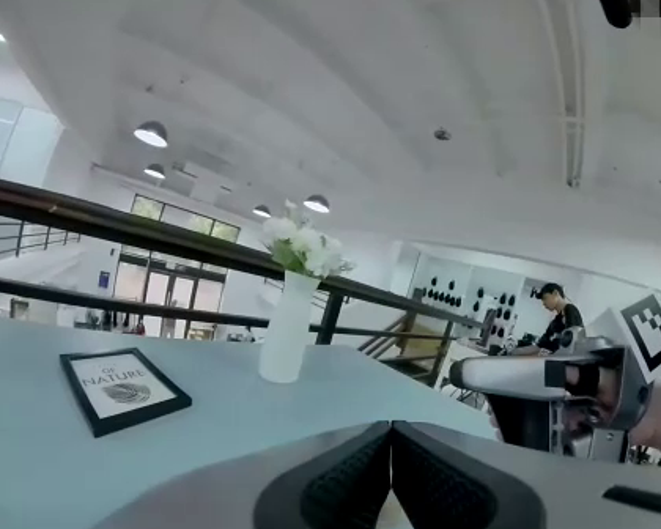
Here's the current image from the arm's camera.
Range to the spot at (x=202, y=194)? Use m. Along the camera's viewing axis, the spot at (x=202, y=194) is 5.458 m out.
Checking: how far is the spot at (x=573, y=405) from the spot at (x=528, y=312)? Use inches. distance from the spot at (x=573, y=405) to the spot at (x=528, y=312) is roughly 191.1 in
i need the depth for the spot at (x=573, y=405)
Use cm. The range from the camera to the spot at (x=573, y=405) is 10.2 cm.
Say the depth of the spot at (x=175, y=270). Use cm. The spot at (x=175, y=270) is at a depth of 517.7 cm.
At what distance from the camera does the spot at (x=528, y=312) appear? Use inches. The range from the camera to the spot at (x=528, y=312) is 134.1 in.
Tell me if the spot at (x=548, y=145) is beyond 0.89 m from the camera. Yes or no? Yes
